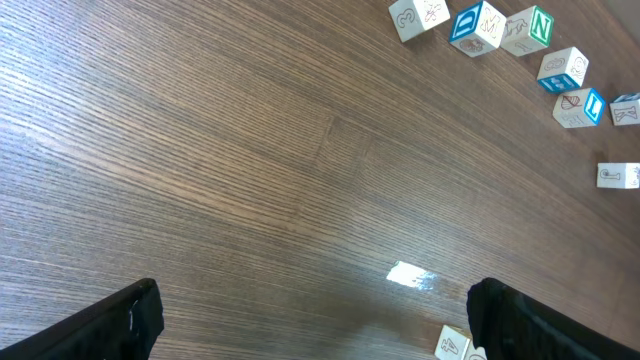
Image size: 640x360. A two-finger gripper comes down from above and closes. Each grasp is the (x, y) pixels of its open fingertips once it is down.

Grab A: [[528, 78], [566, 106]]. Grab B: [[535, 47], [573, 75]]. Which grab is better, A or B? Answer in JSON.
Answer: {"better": "B", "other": "blocked"}

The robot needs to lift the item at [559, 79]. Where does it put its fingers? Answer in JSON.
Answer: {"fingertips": [[543, 100], [563, 46]]}

